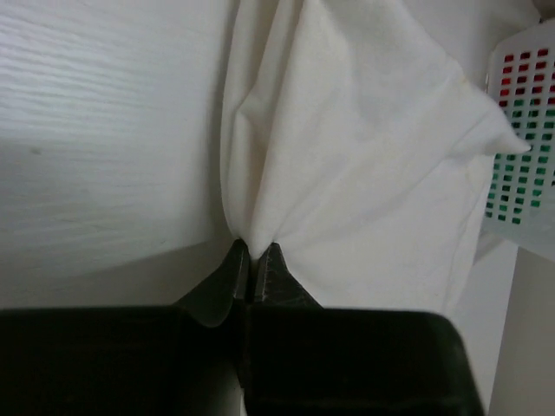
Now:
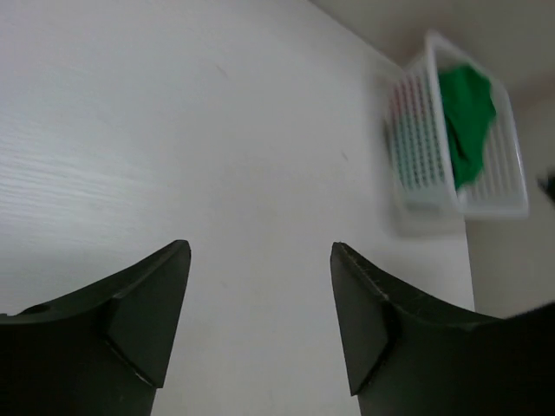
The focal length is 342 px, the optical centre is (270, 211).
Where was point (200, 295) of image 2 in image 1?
out of view
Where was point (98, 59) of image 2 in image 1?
out of view
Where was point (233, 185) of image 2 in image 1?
hidden
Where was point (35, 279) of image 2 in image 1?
out of view
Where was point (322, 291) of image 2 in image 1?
hidden
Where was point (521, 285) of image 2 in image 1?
out of view
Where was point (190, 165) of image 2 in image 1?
hidden
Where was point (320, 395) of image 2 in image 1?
out of view
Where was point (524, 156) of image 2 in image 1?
out of view
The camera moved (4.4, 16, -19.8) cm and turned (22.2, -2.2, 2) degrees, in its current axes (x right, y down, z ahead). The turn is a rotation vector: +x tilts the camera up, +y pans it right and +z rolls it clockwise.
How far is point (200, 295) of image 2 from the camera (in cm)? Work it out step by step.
Match in image 1: out of view, so can't triangulate
Depth ~ 30.8 cm
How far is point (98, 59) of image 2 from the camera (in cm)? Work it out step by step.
Match in image 1: out of view, so can't triangulate
Depth ~ 28.1 cm
